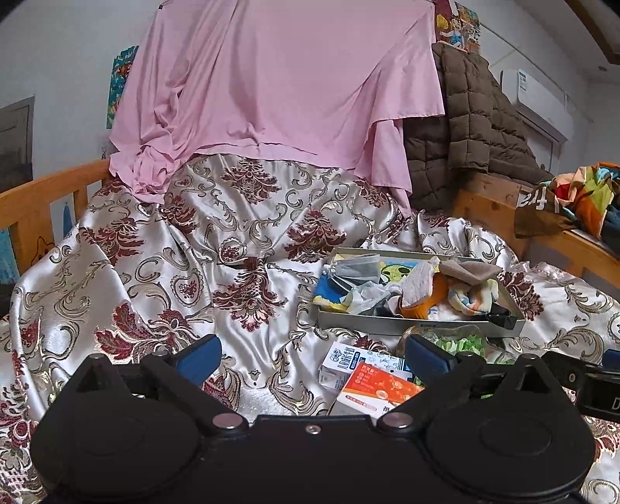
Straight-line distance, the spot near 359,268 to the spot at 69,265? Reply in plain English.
It comes to 0.495 metres.
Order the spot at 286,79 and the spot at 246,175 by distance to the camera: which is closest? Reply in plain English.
The spot at 246,175 is closer.
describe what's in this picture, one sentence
Two black gripper arms with blue tips face a surface draped in shiny floral fabric, holding a tray of small folded cloth items and a couple of boxes, with a pink sheet and a dark puffy jacket hanging behind.
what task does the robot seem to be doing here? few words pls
tidying up items on a covered surface
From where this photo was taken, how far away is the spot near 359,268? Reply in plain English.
The camera is 0.500 metres from the spot near 359,268.
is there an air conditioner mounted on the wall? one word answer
Yes
